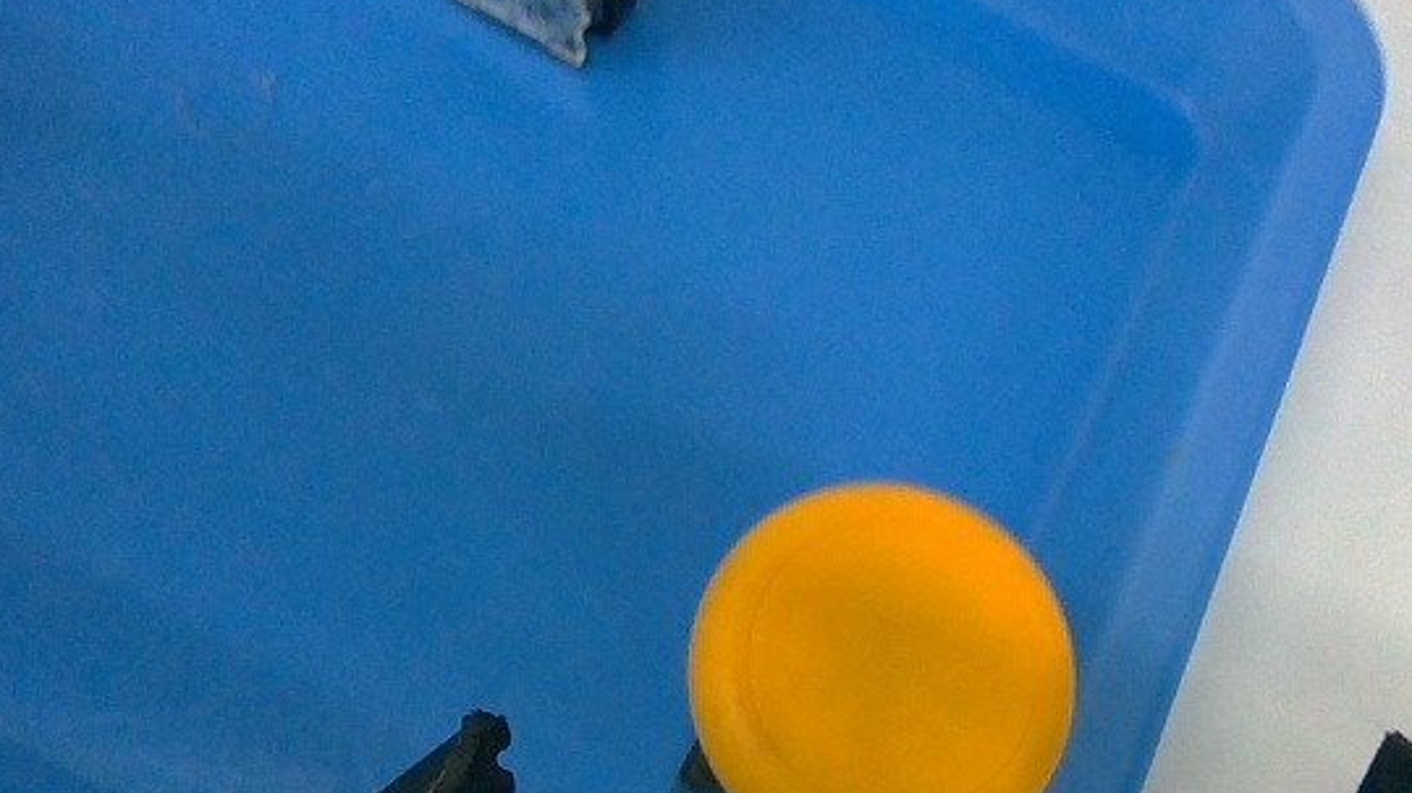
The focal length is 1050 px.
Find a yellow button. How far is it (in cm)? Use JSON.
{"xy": [881, 676], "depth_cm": 10.1}
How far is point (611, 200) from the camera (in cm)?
19.8
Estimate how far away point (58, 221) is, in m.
0.181
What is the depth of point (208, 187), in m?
0.187
